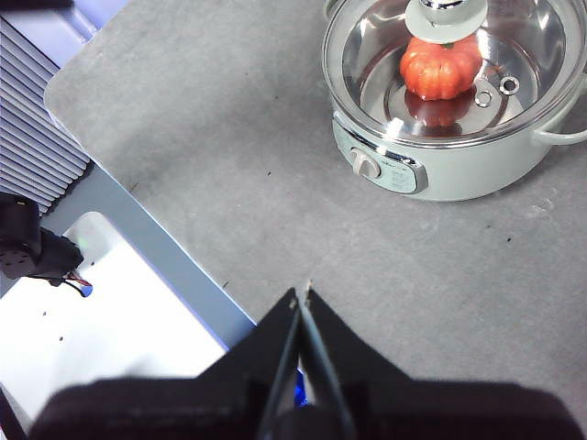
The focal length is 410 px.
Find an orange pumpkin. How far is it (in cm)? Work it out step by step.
Position in the image: (437, 71)
Edges: (400, 70), (480, 66)
Span in pixels = √((480 - 400)² + (70 - 66)²) = 80 px
Real span ≈ 8.3 cm
Depth = focal length · real span / span in pixels = 410 · 8.3 / 80 = 42.5 cm
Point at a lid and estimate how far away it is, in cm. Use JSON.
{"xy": [530, 40], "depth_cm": 43.3}
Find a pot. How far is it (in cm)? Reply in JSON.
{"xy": [463, 155], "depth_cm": 36.4}
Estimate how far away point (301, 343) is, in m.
0.12
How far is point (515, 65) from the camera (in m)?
0.46
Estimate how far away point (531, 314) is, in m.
0.41
